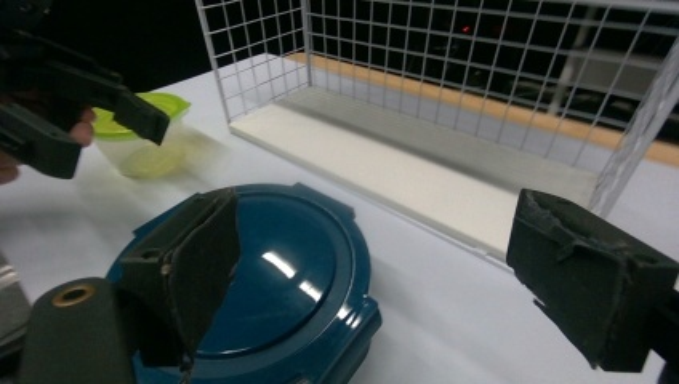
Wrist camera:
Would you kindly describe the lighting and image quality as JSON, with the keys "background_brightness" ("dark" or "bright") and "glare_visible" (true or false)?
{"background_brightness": "dark", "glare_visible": true}
Of the spot at x=236, y=364 and the spot at x=92, y=229, which one is farther from the camera?
the spot at x=92, y=229
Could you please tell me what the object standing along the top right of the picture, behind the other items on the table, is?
It is a rack with white wire grid sides and a flat, pale base.
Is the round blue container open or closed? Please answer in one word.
Closed
How far apart, point to point, are the lid at x=265, y=280 and the spot at x=361, y=194?
about 6.9 inches
checking depth order, the spot at x=202, y=207 or the lid at x=265, y=280 nearer the camera?
the spot at x=202, y=207
